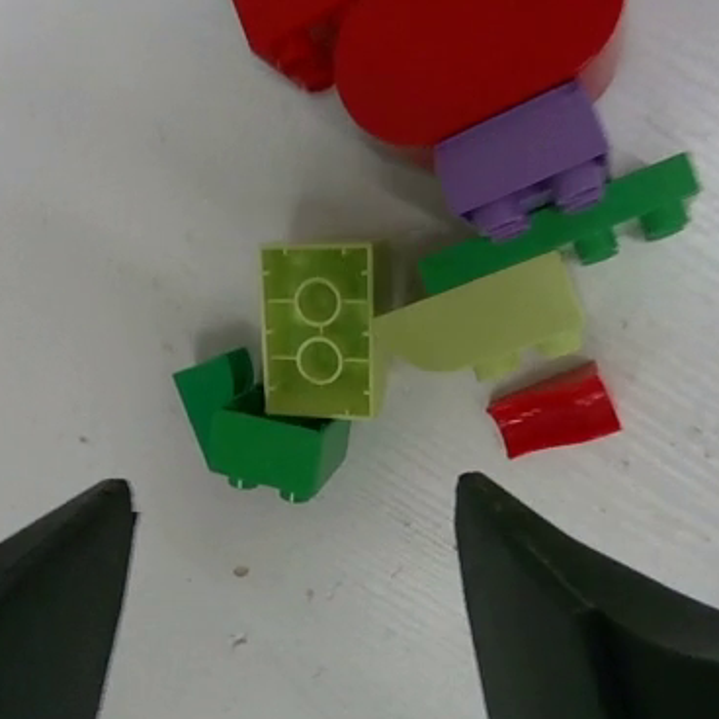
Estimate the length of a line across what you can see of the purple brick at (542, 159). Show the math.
Actual size ≈ 3.1 cm
Opposite edges: (448, 204), (604, 131)
Apparent size = sqrt((604 - 448)^2 + (204 - 131)^2) = 172 px
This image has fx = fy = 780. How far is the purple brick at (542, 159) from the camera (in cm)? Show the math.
Depth = focal length * actual size / apparent size = 780 * 3.1 / 172 = 14.1 cm
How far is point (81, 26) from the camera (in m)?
0.229
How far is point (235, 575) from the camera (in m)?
0.261
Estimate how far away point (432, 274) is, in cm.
18.6
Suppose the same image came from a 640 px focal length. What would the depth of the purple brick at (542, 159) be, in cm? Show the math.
Depth = focal length * actual size / apparent size = 640 * 3.1 / 172 = 11.5 cm
